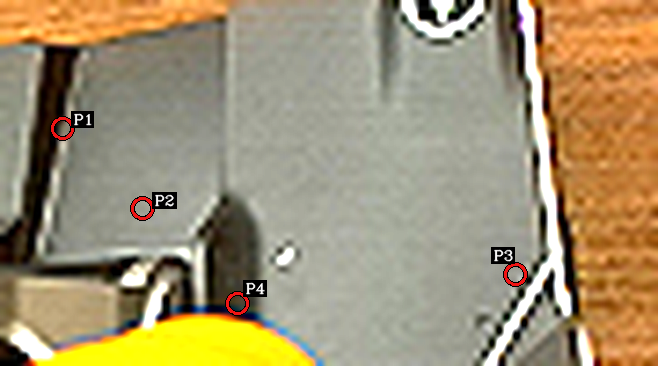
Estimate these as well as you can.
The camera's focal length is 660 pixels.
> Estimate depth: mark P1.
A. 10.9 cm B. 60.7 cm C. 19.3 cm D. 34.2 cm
B
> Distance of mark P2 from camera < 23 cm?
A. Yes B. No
B
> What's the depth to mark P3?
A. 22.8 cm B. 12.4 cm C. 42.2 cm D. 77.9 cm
C
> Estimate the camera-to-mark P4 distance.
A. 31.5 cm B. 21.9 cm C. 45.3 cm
C
